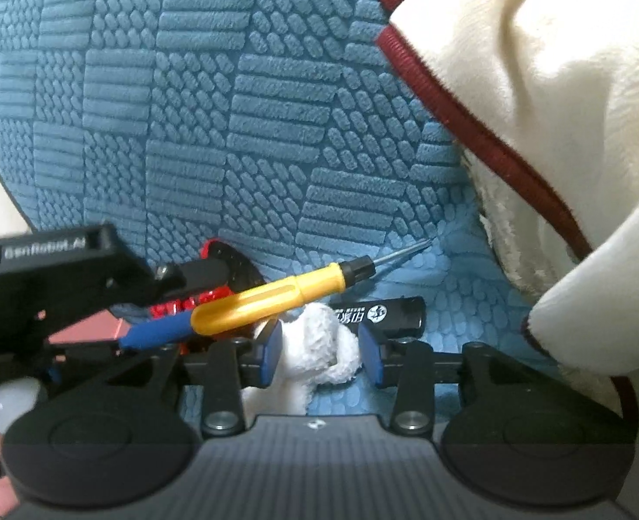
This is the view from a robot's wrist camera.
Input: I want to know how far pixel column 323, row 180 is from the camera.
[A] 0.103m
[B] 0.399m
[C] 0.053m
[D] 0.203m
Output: D
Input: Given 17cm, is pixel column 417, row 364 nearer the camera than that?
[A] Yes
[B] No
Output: A
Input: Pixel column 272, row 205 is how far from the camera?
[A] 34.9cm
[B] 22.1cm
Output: B
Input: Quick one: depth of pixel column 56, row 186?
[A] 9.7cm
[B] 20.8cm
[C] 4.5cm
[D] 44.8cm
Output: B
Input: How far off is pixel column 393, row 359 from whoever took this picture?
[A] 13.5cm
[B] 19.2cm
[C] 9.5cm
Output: C
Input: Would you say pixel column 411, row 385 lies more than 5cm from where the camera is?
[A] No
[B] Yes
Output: B
